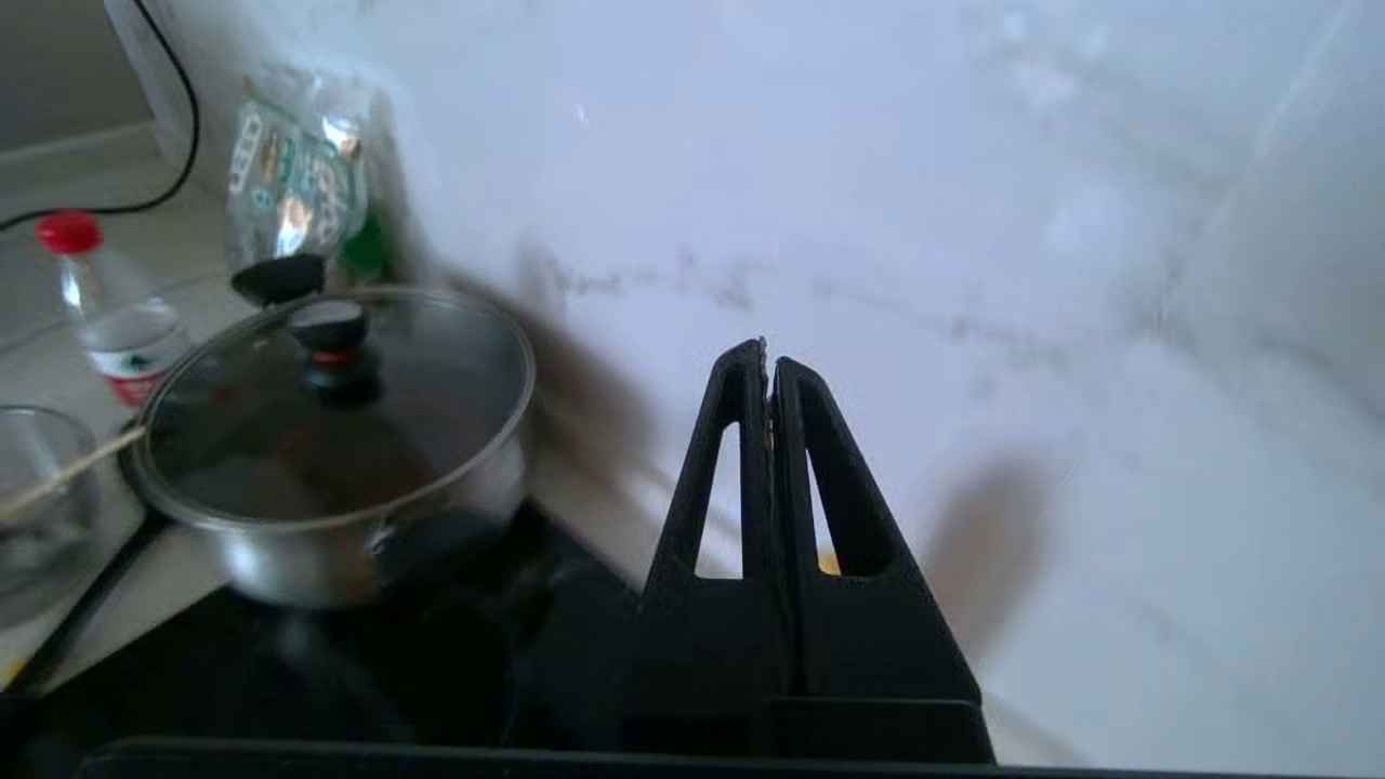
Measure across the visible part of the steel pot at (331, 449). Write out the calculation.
Physical size ≈ 23.7 cm
Edges: (183, 522), (531, 352)
Size in pixels = √((531 - 183)² + (522 - 352)²) = 387 px
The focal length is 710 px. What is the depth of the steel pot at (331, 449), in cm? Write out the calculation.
Depth = focal length · physical size / size in pixels = 710 · 23.7 / 387 = 43.5 cm
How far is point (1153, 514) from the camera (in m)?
0.32
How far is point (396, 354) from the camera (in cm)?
52.9
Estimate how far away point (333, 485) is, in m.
0.43
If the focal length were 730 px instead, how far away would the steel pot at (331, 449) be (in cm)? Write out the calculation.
Depth = focal length · physical size / size in pixels = 730 · 23.7 / 387 = 44.7 cm
